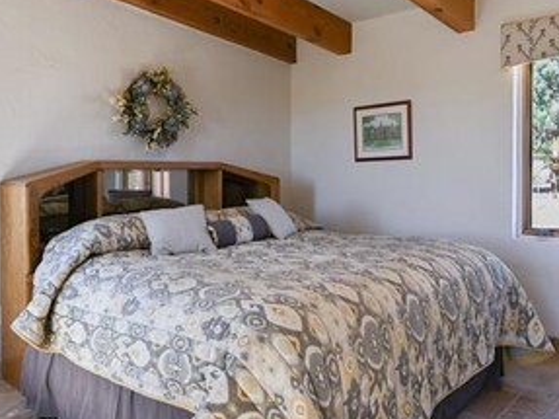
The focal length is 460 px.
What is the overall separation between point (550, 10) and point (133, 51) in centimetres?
290

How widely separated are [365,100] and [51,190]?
2.42 meters

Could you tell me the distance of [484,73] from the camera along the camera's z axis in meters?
3.12

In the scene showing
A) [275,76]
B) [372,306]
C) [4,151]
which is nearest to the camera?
[372,306]

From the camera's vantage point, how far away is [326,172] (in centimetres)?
431

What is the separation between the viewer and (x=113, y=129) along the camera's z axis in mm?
3415

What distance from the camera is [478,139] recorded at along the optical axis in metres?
3.19

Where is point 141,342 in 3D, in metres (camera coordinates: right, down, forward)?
(-0.50, 0.49, 1.88)

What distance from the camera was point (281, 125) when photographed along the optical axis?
14.9 ft

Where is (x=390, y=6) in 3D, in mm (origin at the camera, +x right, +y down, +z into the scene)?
(897, -1606, 3490)

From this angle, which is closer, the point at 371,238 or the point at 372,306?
the point at 372,306

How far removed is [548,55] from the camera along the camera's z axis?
274 cm

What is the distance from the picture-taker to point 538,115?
2.97 meters

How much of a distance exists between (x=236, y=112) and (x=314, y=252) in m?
1.95

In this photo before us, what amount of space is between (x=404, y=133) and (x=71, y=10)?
248 cm

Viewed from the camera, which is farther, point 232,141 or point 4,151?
point 232,141

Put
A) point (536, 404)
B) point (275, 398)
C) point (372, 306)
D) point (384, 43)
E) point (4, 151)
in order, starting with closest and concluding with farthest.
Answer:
1. point (275, 398)
2. point (372, 306)
3. point (536, 404)
4. point (4, 151)
5. point (384, 43)

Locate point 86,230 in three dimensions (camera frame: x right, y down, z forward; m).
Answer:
(-0.98, 0.10, 2.64)

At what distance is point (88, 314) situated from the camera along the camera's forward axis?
2203mm

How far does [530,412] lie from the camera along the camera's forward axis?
2.29 meters

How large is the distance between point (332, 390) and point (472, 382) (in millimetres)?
1200

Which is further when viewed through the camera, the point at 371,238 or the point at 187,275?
the point at 371,238

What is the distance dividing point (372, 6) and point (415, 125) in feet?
3.28
